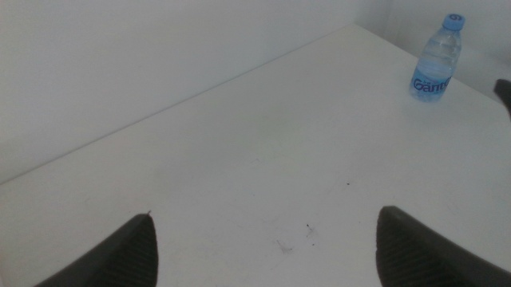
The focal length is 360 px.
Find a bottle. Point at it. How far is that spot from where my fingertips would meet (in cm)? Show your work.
Where the fingertips would meet: pixel (270, 231), depth ≈ 11.9 cm
Bottle: pixel (435, 68), depth ≈ 64.5 cm
Ahead = object depth − fingertip depth = 64.5 − 11.9 = 52.6 cm
Right of the fingertips ≈ 30.9 cm
Down from the fingertips ≈ -16.5 cm
Distance = √(ahead² + right² + down²) = √(52.6² + 30.9² + (-16.5)²) = 63.2 cm
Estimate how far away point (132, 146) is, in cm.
64.2
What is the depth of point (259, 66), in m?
0.795
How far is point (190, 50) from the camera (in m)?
0.659
